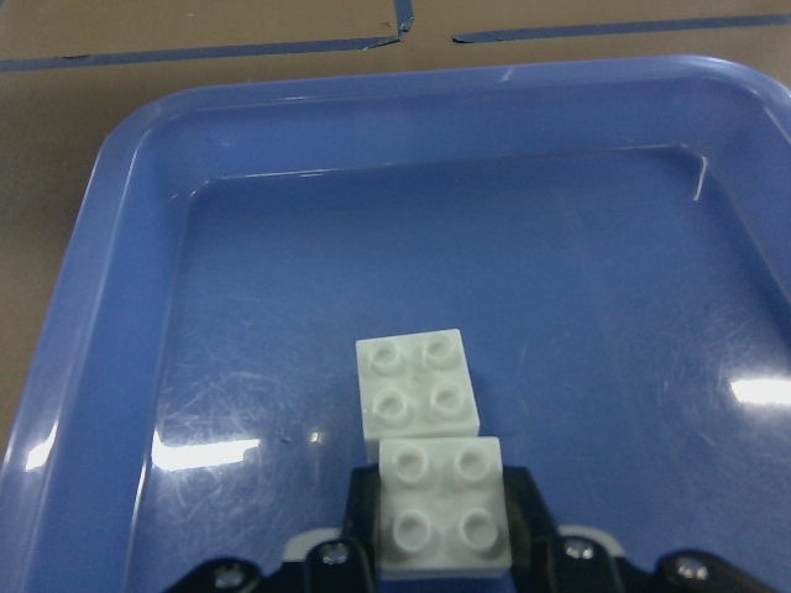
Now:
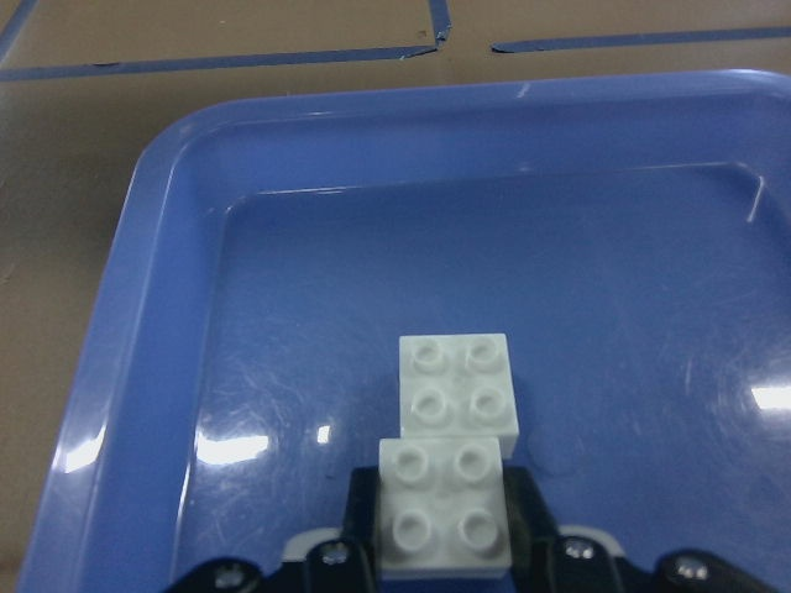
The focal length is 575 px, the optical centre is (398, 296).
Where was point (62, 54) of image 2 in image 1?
[32, 48]
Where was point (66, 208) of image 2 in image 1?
[34, 195]
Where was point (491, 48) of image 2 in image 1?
[451, 39]
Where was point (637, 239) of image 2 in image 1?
[585, 218]
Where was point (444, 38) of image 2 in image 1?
[406, 30]
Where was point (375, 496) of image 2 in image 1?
on the gripper
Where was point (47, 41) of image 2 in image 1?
[18, 35]
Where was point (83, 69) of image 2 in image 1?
[53, 62]
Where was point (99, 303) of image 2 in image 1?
[61, 281]
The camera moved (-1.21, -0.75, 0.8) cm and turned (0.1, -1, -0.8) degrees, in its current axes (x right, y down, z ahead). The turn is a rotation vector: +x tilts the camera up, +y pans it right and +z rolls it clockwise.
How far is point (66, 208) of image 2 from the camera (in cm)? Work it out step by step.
Match in image 1: (34, 195)
Lens distortion: small
Without the rotation = (34, 195) rotated by (-0.1, 1, 0.8) degrees = (49, 192)
Shift in x = 49 - 66 = -17 px
Pixels from centre = 49 - 398 = -349 px
Depth = (focal length * move right - pixels from centre * move ahead) / shift = (575 * (-1.21) - (-349) * 0.8) / (-17) = (-695.75 - (-279.2)) / (-17) = -416.55 / (-17) = 24.5 cm
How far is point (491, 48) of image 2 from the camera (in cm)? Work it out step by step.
Match in image 1: (451, 39)
Lens distortion: small
Without the rotation = (451, 39) rotated by (-0.1, 1, 0.8) degrees = (465, 41)
Shift in x = 465 - 491 = -26 px
Pixels from centre = 465 - 398 = 67 px
Depth = (focal length * move right - pixels from centre * move ahead) / shift = (575 * (-1.21) - 67 * 0.8) / (-26) = (-695.75 - 53.6) / (-26) = -749.35 / (-26) = 28.8 cm
